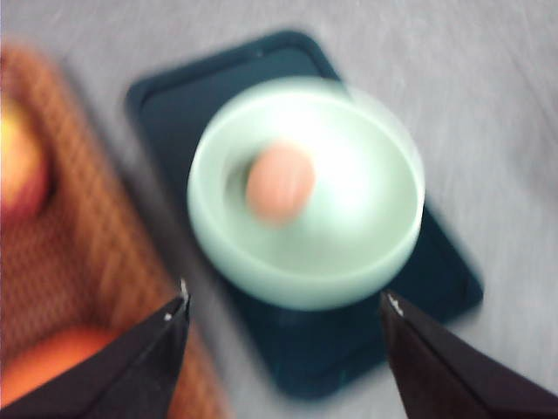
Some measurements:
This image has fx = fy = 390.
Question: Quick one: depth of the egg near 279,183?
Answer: 25.4 cm or so.

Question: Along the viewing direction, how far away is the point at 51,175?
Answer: Somewhere near 24.0 cm.

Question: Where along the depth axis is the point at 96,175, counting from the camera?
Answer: The point at 96,175 sits about 21.4 cm away.

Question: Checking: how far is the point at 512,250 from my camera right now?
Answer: It's 29.9 cm away.

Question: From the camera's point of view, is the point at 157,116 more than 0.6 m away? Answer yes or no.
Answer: No.

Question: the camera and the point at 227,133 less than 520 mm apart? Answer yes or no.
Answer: Yes.

